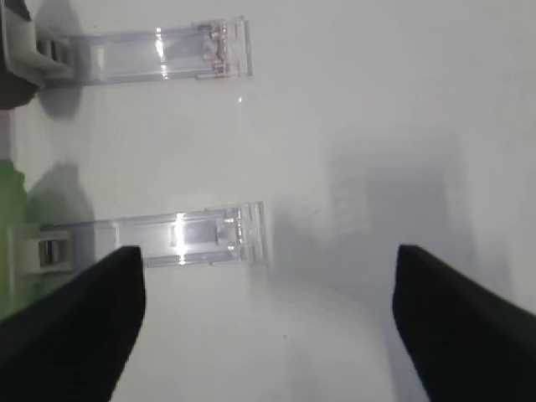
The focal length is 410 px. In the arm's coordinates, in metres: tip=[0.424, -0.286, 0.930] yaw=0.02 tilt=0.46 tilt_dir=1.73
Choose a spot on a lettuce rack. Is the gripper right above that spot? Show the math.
Lettuce rack: pixel (197, 235)
Spot straight below the gripper: (283, 243)
Gap right in the image ≈ -0.058 m
Gap up in the image ≈ 0.005 m
Image right, in the arm's axes = (cos(yaw), sin(yaw)) = (cos(0.02), sin(0.02)) = (1.000, 0.020)
Image up, in the arm's axes = (-sin(yaw), cos(yaw)) = (-0.020, 1.000)
Move = gap right × image right + gap up × image up = -0.058 × (1.000, 0.020) + 0.005 × (-0.020, 1.000) = (-0.058, 0.004) m
Target = tip + move = (0.424, -0.286) + (-0.058, 0.004) = (0.366, -0.282) m
Length of the move = √((-0.058)² + 0.004²) = 0.058 m
Lined up (within 0.02 m)? 0.058 ≥ 0.02, so no
